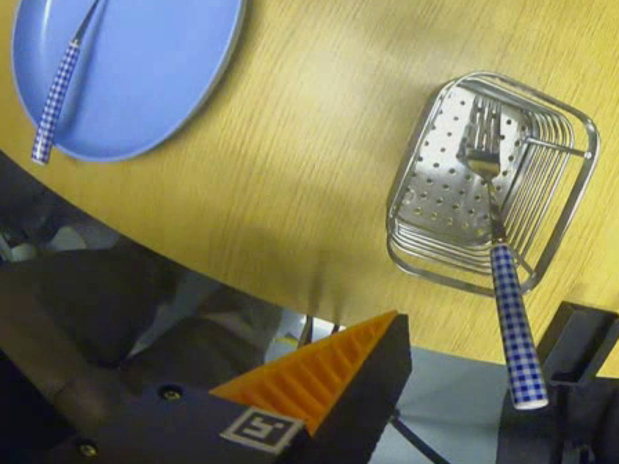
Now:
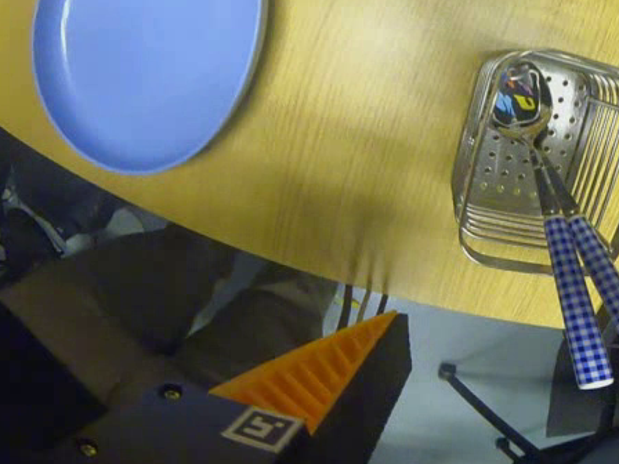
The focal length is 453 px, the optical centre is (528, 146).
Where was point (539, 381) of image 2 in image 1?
[485, 428]
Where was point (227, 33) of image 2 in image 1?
[193, 50]
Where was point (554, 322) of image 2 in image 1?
[494, 357]
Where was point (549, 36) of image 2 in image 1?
[494, 76]
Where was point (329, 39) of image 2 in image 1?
[287, 65]
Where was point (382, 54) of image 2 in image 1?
[335, 83]
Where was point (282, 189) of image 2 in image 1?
[229, 208]
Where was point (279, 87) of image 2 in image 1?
[236, 107]
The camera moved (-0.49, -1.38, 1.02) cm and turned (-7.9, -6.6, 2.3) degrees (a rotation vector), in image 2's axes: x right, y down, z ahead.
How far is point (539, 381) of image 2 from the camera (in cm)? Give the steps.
Match in image 1: (485, 428)
Lens distortion: too large to triangulate
Depth ≈ 112.1 cm
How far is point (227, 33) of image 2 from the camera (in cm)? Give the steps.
Match in image 1: (193, 50)
Lens distortion: too large to triangulate
Depth ≈ 21.4 cm
